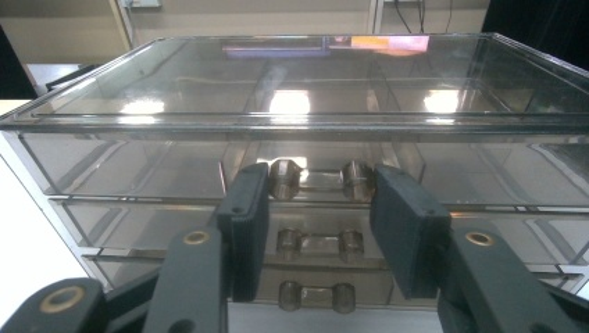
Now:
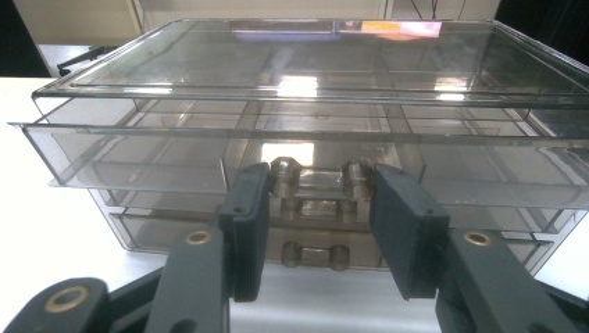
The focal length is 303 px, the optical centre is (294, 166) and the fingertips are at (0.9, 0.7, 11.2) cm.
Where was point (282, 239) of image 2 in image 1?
[280, 278]
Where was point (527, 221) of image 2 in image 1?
[550, 250]
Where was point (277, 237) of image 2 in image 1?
[273, 277]
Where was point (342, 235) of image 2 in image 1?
[345, 273]
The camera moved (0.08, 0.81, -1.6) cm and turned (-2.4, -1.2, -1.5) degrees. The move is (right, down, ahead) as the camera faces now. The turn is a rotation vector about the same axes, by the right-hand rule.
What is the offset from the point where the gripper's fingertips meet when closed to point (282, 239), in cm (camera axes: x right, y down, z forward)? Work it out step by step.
In image 1: (280, 278)
Lens distortion: small
Without the rotation = (280, 278) rotated by (2.4, 1.2, 1.5) degrees = (284, 263)
Parallax in y = 263 - 239 = 24 px
Pixels from centre = 263 - 166 = 97 px
Depth = (focal length * move down - pixels from centre * move ahead) / parallax = (303 * 0.81 - 97 * (-1.6)) / 24 = (245.43 - (-155.2)) / 24 = 400.63 / 24 = 16.7 cm
Right of the camera = (x - centre x) * depth / focal length = (282 - 294) * 16.7 / 303 = -0.7 cm
Down from the camera = (y - centre y) * depth / focal length = (239 - 166) * 16.7 / 303 = 4.0 cm
Offset = (right, down, depth) - fingertips = (-0.7, 4.0, 16.7) - (0.9, 0.7, 11.2) = (-1.6, 3.3, 5.5) cm
Would the fingertips close on that exact spot? no
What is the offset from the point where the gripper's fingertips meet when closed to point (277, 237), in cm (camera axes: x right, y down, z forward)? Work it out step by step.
In image 1: (273, 277)
Lens distortion: small
Without the rotation = (273, 277) rotated by (2.4, 1.2, 1.5) degrees = (277, 262)
Parallax in y = 262 - 237 = 25 px
Pixels from centre = 262 - 166 = 96 px
Depth = (focal length * move down - pixels from centre * move ahead) / parallax = (303 * 0.81 - 96 * (-1.6)) / 25 = (245.43 - (-153.6)) / 25 = 399.03 / 25 = 16.0 cm
Right of the camera = (x - centre x) * depth / focal length = (277 - 294) * 16.0 / 303 = -0.9 cm
Down from the camera = (y - centre y) * depth / focal length = (237 - 166) * 16.0 / 303 = 3.7 cm
Offset = (right, down, depth) - fingertips = (-0.9, 3.7, 16.0) - (0.9, 0.7, 11.2) = (-1.8, 3.0, 4.8) cm
Would the fingertips close on that exact spot? no
